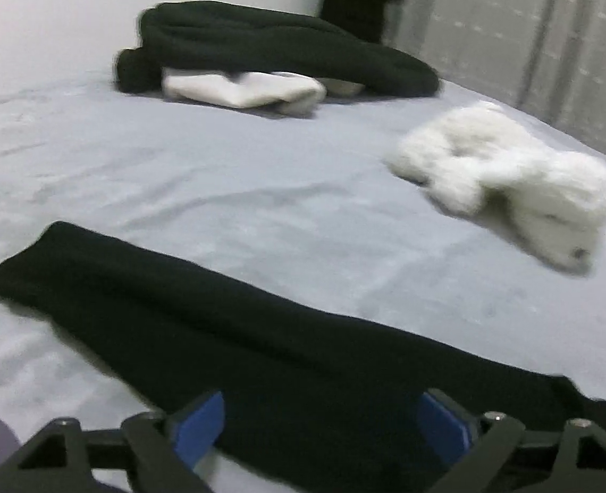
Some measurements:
Prompt: Tell me how far into the scene the bed near (271, 203) sits, measured from the camera. Report lengths in cm. Answer in JSON.
Response: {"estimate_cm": 34.1}

Prompt: Tell me how far into the scene the point at (84, 198) sits, measured from the camera. Report lengths in cm. Answer in JSON.
Response: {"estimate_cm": 31.6}

Prompt: Tell me how far into the scene the white plush dog near (510, 182) sits, measured from the camera. Report lengths in cm. Answer in JSON.
Response: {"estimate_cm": 34.1}

Prompt: Tell me how far into the scene the black garment near (228, 331) sits, measured from the camera. Report lengths in cm. Answer in JSON.
Response: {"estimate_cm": 20.4}

